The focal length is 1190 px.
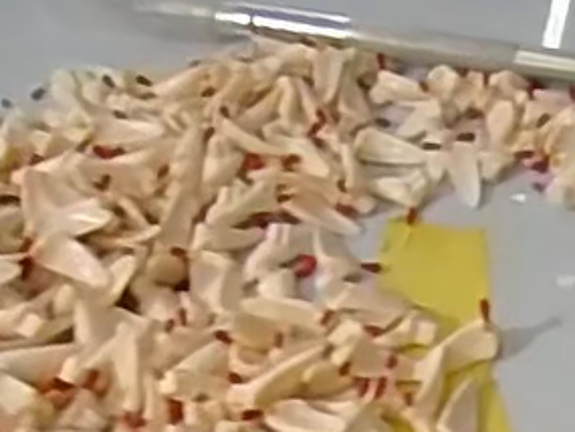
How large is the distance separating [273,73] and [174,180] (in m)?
0.036

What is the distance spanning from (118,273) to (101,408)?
0.027m

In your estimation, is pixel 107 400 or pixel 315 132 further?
pixel 315 132

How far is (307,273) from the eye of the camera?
220 millimetres

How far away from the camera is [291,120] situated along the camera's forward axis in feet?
0.811

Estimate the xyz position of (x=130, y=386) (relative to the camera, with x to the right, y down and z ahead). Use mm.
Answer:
(-24, 27, 195)

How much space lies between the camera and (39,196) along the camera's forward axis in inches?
9.01

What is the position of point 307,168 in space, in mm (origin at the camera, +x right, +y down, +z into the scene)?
(4, -9, 233)

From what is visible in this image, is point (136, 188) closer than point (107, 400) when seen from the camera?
No

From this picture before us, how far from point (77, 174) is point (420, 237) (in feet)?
0.211

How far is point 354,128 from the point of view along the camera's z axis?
0.245m

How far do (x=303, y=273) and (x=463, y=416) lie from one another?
4.8cm

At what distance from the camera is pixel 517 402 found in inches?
7.41

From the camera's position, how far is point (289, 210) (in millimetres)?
229

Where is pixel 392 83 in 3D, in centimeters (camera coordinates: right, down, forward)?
(2.2, -2.8, 25.3)

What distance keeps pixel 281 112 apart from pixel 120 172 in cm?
3.8

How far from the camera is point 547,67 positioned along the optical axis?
24.9 centimetres

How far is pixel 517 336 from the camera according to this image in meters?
0.200

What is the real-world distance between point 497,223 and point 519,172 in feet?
0.044

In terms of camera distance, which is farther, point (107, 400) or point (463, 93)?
point (463, 93)

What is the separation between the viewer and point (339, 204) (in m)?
0.228
